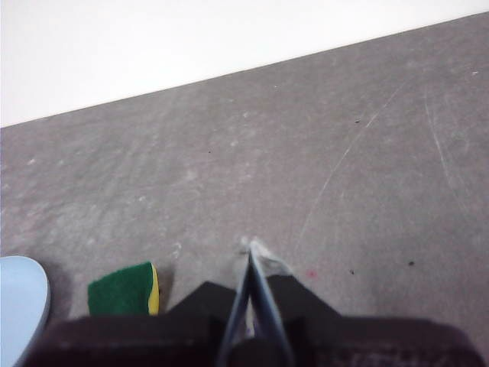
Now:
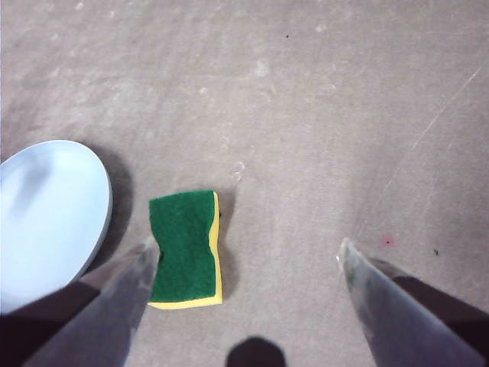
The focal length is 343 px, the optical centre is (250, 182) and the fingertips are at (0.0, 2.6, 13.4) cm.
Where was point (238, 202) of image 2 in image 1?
[176, 276]
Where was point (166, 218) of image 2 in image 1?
[105, 294]
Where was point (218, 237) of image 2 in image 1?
[159, 309]
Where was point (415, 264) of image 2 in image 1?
[337, 286]
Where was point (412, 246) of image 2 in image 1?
[332, 272]
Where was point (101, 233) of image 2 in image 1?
[36, 330]
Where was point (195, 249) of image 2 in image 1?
[135, 315]
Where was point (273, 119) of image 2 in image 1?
[203, 206]
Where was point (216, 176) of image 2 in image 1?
[155, 259]
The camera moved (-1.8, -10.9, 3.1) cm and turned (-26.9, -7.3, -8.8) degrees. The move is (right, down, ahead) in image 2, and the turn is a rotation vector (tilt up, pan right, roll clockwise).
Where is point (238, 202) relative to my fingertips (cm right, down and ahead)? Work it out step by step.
Match in image 1: (176, 276)
Lens distortion: small
Without the rotation = (176, 276) rotated by (26.9, 7.3, 8.8) degrees = (221, 103)
Disparity in y = 103 - 202 = -99 px
Pixels from centre = 103 - 182 = -79 px
Depth = (focal length * move down - pixels from centre * move ahead) / disparity = (343 * (-10.9) - (-79) * 3.1) / (-99) = (-3738.7 - (-244.9)) / (-99) = -3493.8 / (-99) = 35.3 cm
Right of the camera = (x - centre x) * depth / focal length = (238 - 250) * 35.3 / 343 = -1.2 cm
Down from the camera = (y - centre y) * depth / focal length = (202 - 182) * 35.3 / 343 = 2.1 cm
From the fingertips = (right, down, depth) - fingertips = (-1.2, 2.1, 35.3) - (0.0, 2.6, 13.4) = (-1.2, -0.5, 21.9) cm
Between the fingers? no
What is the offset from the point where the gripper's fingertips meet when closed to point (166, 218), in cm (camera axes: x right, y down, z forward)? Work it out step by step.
Match in image 1: (105, 294)
Lens distortion: small
Without the rotation = (105, 294) rotated by (26.9, 7.3, 8.8) degrees = (155, 109)
Disparity in y = 109 - 218 = -109 px
Pixels from centre = 109 - 182 = -73 px
Depth = (focal length * move down - pixels from centre * move ahead) / disparity = (343 * (-10.9) - (-73) * 3.1) / (-109) = (-3738.7 - (-226.3)) / (-109) = -3512.4 / (-109) = 32.2 cm
Right of the camera = (x - centre x) * depth / focal length = (166 - 250) * 32.2 / 343 = -7.9 cm
Down from the camera = (y - centre y) * depth / focal length = (218 - 182) * 32.2 / 343 = 3.4 cm
From the fingertips = (right, down, depth) - fingertips = (-7.9, 3.4, 32.2) - (0.0, 2.6, 13.4) = (-7.9, 0.8, 18.8) cm
Between the fingers? no
